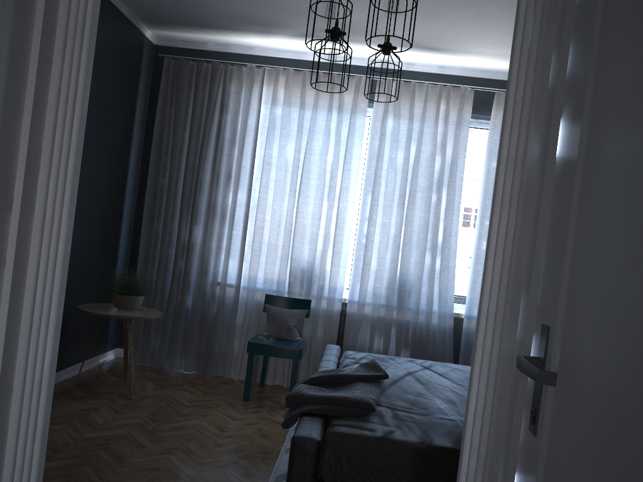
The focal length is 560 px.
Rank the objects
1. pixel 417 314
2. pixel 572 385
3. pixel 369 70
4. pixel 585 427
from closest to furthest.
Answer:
pixel 585 427 < pixel 572 385 < pixel 417 314 < pixel 369 70

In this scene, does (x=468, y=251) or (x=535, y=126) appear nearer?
(x=535, y=126)

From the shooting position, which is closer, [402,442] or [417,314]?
[402,442]

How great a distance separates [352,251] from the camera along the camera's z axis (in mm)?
5289

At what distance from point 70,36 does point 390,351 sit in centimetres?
399

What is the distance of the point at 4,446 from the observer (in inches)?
49.7

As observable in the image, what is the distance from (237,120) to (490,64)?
2259 millimetres

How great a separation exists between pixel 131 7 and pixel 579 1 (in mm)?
4254

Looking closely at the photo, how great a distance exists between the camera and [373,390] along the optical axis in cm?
254

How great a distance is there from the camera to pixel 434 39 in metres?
4.39

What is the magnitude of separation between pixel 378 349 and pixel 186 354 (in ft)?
5.61

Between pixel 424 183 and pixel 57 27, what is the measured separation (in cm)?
385

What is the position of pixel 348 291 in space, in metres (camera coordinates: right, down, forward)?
(0.25, 0.39, 5.26)

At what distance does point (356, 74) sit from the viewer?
508 cm

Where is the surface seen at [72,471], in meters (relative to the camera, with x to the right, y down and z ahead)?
(-1.24, 1.10, 2.78)

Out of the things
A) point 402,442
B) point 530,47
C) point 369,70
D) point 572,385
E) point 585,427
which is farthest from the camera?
point 369,70

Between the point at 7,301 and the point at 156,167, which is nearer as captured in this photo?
the point at 7,301

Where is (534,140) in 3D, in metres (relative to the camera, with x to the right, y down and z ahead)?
(0.45, -0.23, 1.18)

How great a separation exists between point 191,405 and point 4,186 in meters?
3.15

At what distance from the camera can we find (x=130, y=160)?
16.5 feet

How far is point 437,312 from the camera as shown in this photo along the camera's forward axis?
15.7ft

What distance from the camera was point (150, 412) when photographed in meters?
3.78

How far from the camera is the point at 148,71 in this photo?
16.9 feet
